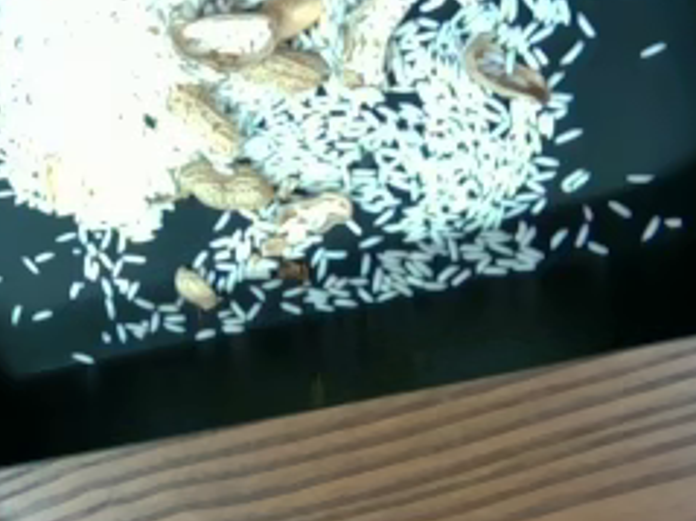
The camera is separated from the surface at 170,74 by 24.6 cm.
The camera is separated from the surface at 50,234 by 26.4 cm.
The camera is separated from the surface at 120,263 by 26.8 cm.
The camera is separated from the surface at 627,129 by 26.5 cm.
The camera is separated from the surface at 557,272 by 27.6 cm.
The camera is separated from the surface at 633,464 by 30.1 cm.
